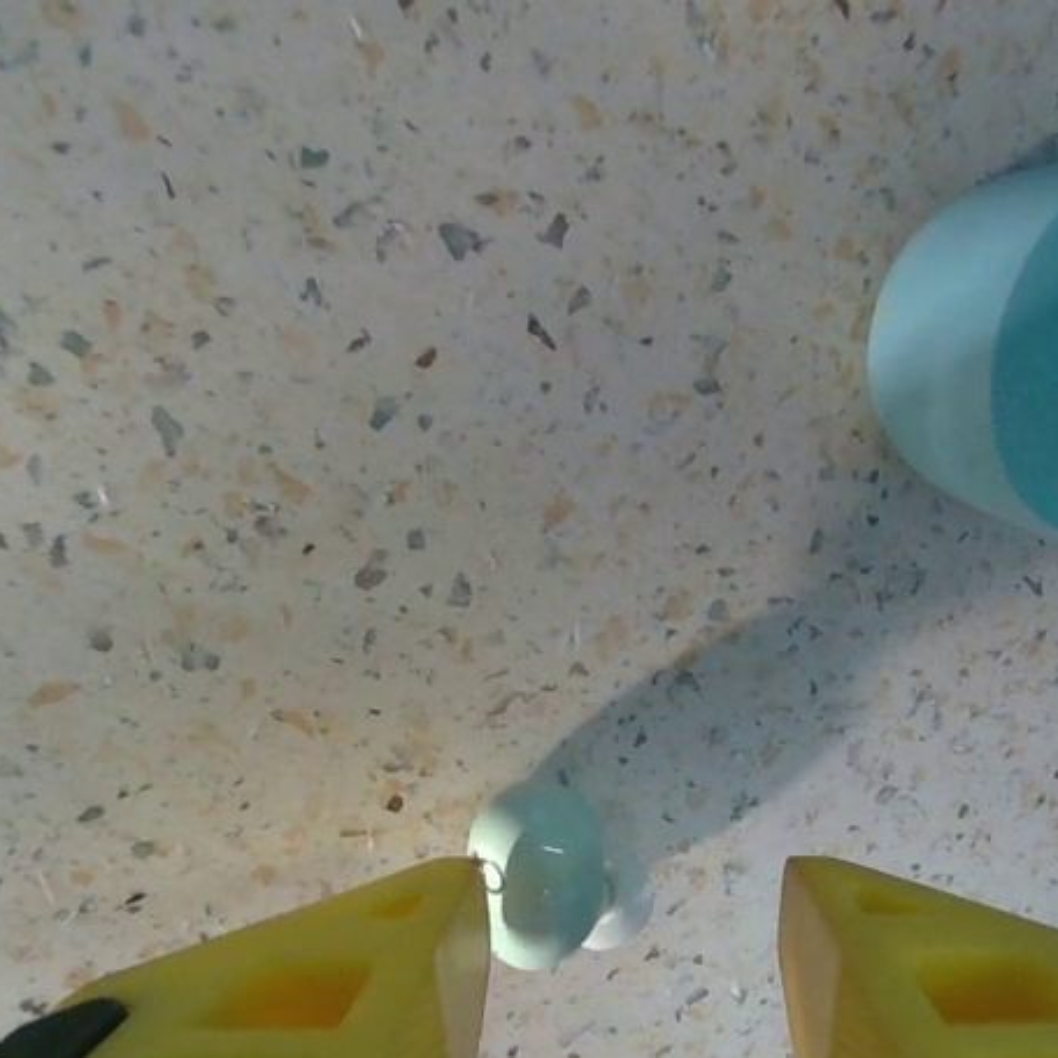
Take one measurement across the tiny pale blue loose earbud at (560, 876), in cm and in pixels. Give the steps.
True span ~ 1.9 cm
Edges: (538, 779), (577, 946)
Span in pixels = sqrt((577 - 538)**2 + (946 - 779)**2) = 171 px
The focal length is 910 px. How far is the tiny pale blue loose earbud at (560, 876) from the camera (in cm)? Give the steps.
Depth = focal length * true span / span in pixels = 910 * 1.9 / 171 = 10.1 cm
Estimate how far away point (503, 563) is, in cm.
10.0
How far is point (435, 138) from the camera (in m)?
0.084
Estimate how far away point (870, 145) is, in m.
0.103
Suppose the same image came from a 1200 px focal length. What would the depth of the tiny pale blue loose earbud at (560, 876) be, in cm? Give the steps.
Depth = focal length * true span / span in pixels = 1200 * 1.9 / 171 = 13.3 cm
